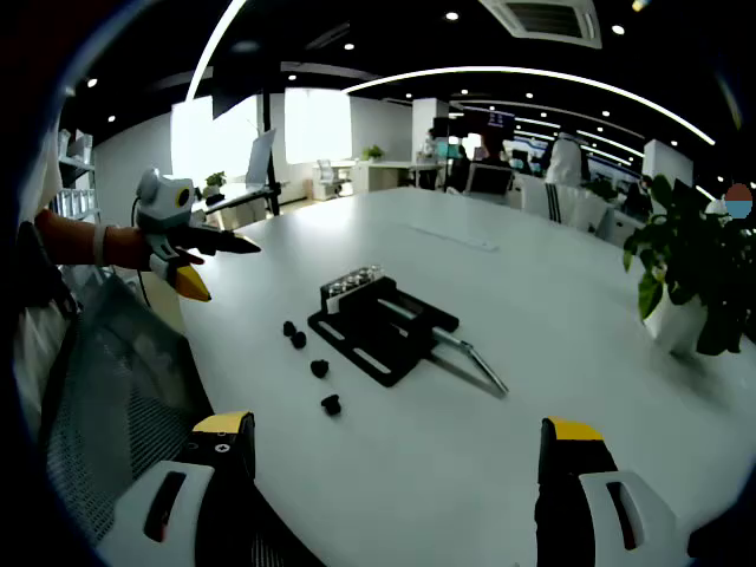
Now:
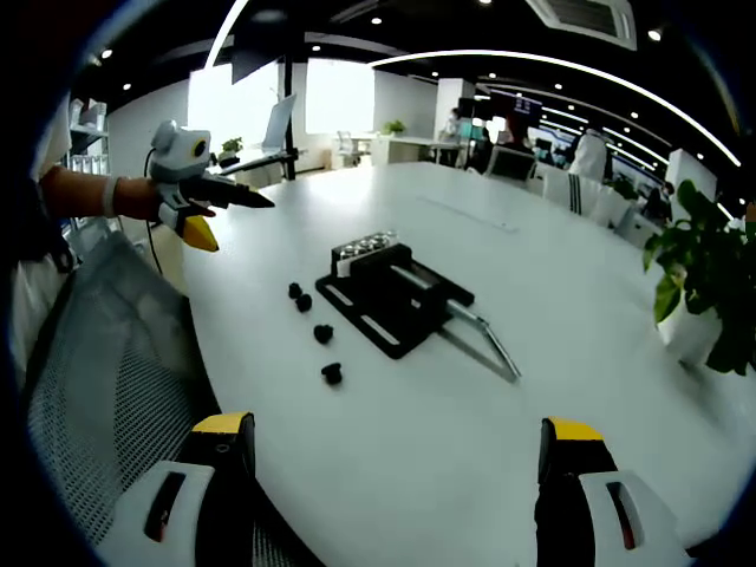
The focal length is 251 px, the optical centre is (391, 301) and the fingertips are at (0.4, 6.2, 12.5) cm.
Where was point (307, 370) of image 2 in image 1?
[307, 403]
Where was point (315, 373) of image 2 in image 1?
[315, 406]
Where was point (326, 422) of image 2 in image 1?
[329, 450]
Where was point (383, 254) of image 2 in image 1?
[369, 288]
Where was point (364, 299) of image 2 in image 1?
[355, 332]
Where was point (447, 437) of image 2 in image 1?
[442, 454]
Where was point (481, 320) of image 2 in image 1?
[465, 344]
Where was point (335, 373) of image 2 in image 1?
[334, 404]
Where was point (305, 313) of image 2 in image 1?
[300, 350]
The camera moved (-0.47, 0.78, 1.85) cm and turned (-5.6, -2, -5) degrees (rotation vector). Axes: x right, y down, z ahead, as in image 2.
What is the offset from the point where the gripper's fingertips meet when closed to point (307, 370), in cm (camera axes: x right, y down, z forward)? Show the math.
Same point in image 1: (307, 403)
Lens distortion: small
Corrected for the turn = (307, 403) rotated by (5.6, 2, 5) degrees = (312, 368)
Shift in x = 312 - 307 = 5 px, too small to triangulate
Depth by eye: about 21.3 cm
Right of the camera: about -7.6 cm
Down from the camera: about 6.3 cm
From the fingertips = (right, down, depth) - fingertips = (-7.6, 6.3, 21.3) - (0.4, 6.2, 12.5) = (-8.0, 0.1, 8.8) cm
If I closed now, would that point be between the fingertips? no
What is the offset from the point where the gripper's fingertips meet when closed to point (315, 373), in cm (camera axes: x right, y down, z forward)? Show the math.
Same point in image 1: (315, 406)
Lens distortion: small
Corrected for the turn = (315, 406) rotated by (5.6, 2, 5) degrees = (319, 371)
Shift in x = 319 - 315 = 4 px, too small to triangulate
Depth by eye: about 21.2 cm
Right of the camera: about -6.8 cm
Down from the camera: about 6.5 cm
From the fingertips = (right, down, depth) - fingertips = (-6.8, 6.5, 21.2) - (0.4, 6.2, 12.5) = (-7.2, 0.3, 8.7) cm
If I closed now, would that point be between the fingertips? no
